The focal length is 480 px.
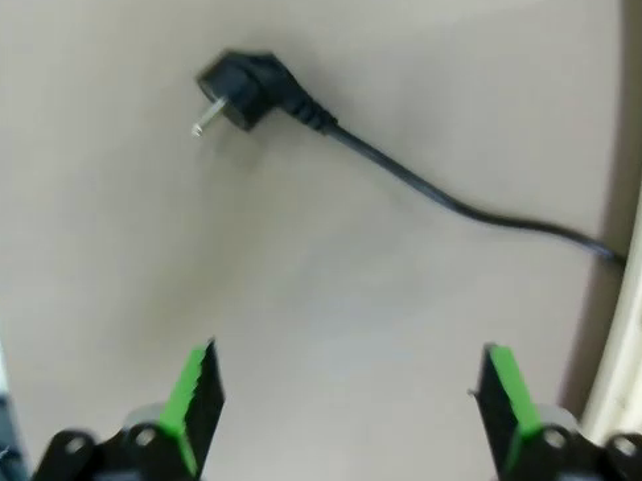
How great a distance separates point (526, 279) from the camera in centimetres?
28.5

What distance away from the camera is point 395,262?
272 millimetres

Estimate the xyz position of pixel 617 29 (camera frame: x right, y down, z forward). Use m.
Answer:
(0.192, -0.135, 0.245)

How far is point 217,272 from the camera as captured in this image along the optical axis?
26.3cm

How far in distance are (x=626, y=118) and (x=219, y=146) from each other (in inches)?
10.10

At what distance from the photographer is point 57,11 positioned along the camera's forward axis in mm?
212

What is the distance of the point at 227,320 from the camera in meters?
0.271

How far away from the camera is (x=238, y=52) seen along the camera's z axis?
21.5 centimetres

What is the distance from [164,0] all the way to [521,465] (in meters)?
0.250

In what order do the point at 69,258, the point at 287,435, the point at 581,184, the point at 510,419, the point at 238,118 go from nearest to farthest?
the point at 510,419 → the point at 238,118 → the point at 69,258 → the point at 581,184 → the point at 287,435

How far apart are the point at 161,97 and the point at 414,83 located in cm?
13.5

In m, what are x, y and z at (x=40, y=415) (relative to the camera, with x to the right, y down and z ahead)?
(-0.194, 0.122, 0.276)

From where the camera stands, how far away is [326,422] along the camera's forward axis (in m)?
0.299

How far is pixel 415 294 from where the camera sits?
0.279 m

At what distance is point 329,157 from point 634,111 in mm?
208

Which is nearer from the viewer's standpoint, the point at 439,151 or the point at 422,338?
the point at 439,151

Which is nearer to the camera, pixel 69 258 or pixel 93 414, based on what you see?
pixel 69 258

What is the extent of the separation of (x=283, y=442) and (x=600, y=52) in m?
0.327

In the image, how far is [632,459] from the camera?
7.8cm

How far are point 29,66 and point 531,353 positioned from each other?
1.190 feet

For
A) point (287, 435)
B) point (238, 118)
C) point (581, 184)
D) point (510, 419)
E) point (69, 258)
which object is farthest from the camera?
point (287, 435)

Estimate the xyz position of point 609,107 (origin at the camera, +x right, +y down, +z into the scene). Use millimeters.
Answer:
(185, -84, 259)
